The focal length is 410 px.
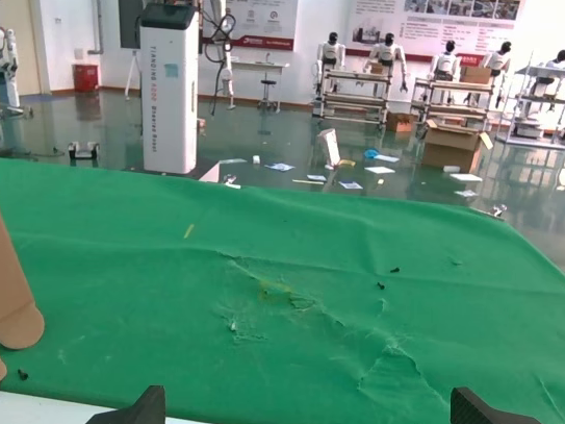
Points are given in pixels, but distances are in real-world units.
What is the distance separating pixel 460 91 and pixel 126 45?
554.1 cm

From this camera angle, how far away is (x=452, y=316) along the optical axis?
0.46 m

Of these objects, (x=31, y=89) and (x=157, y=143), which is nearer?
(x=157, y=143)

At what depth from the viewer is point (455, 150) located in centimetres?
437.4

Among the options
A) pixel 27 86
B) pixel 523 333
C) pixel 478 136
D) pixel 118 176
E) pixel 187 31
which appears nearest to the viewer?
pixel 523 333

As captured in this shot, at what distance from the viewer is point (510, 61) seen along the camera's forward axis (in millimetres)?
6265

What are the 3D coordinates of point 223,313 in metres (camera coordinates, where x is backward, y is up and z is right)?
(-0.431, -0.108, -0.063)

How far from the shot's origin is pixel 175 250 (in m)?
0.55

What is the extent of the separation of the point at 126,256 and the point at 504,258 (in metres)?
0.55

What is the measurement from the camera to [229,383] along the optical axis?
338 millimetres

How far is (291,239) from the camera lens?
621 mm

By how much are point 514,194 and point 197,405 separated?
4.23 meters

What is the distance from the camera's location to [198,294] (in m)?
0.46

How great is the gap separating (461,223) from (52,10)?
7351 mm

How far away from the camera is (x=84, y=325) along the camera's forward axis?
389 millimetres

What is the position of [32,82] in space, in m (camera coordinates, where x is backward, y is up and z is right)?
(-6.220, 1.987, -3.847)

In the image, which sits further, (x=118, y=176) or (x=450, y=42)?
(x=450, y=42)

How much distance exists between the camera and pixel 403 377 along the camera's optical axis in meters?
0.36

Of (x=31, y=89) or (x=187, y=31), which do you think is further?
(x=31, y=89)

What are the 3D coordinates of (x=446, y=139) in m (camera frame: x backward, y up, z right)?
(-4.386, 0.774, 1.750)

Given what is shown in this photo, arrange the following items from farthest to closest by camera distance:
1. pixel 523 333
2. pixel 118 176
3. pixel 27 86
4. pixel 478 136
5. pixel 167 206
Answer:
pixel 27 86 > pixel 478 136 > pixel 118 176 > pixel 167 206 > pixel 523 333

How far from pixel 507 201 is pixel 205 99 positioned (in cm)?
449.6

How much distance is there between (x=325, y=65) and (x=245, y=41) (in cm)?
139.6
